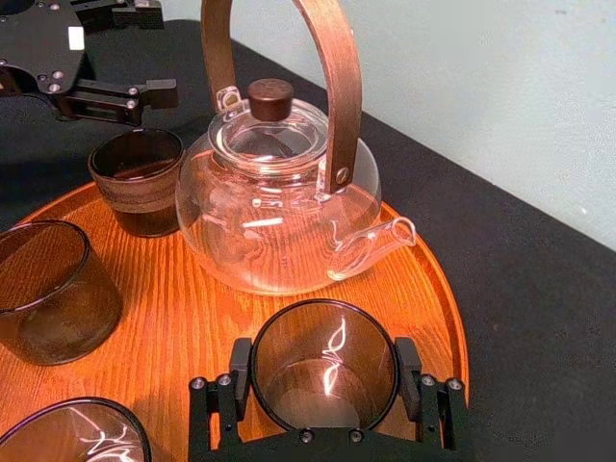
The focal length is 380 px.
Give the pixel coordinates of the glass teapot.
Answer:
(270,212)

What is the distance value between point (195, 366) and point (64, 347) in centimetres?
7.5

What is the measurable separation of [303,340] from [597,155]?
0.854ft

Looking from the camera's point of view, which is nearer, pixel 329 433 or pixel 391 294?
pixel 329 433

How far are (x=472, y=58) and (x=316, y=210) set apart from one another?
8.70 inches

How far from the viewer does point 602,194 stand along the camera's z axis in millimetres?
291

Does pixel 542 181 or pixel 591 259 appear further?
pixel 542 181

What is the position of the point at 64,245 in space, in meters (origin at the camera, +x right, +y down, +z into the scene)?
(-0.157, 0.006, 0.240)

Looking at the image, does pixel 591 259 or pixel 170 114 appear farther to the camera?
pixel 170 114

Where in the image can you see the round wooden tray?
[428,298]

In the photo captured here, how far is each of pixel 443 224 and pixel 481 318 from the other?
90 mm

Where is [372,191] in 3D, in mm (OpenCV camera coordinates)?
(39, -29, 240)

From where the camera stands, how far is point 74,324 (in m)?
0.213

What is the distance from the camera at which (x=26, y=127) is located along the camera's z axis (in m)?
0.423

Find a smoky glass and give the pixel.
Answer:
(324,337)

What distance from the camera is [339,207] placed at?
219mm

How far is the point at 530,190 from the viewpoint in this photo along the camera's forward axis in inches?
13.18

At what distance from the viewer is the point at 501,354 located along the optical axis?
235 mm

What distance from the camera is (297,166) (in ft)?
0.705

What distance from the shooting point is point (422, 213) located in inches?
12.82
